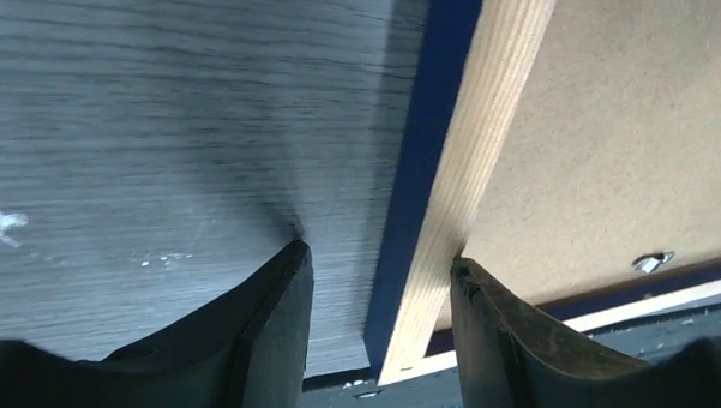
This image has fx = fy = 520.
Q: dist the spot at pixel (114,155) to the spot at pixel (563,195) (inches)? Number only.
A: 5.3
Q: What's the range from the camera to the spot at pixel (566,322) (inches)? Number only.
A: 9.1
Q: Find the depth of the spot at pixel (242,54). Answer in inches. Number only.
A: 4.1
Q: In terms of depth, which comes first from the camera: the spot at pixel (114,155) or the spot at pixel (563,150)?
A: spot at pixel (114,155)
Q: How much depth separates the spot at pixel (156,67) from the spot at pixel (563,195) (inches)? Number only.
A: 2.7
